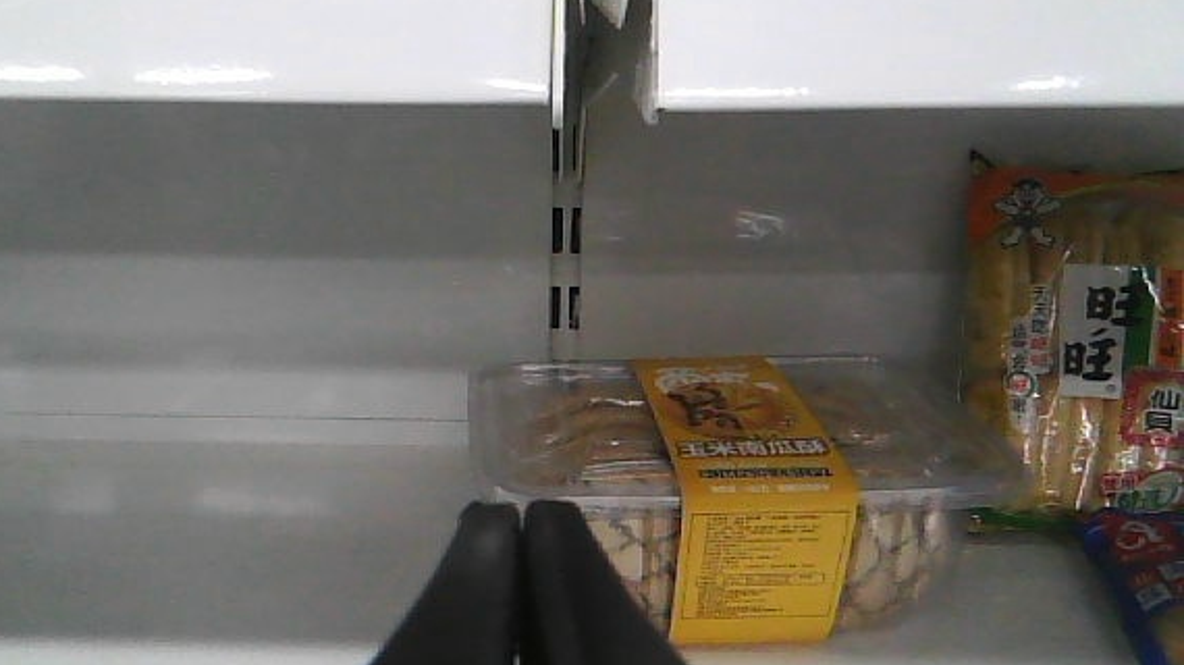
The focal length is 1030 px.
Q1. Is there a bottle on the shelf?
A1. No, there's no bottle.

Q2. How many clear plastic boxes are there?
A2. There is one clear plastic box.

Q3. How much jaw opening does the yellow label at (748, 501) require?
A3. about 73 mm

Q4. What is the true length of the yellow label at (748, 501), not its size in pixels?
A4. about 145 mm

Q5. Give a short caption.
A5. A gripper faces a shelf holding a few packaged snacks.

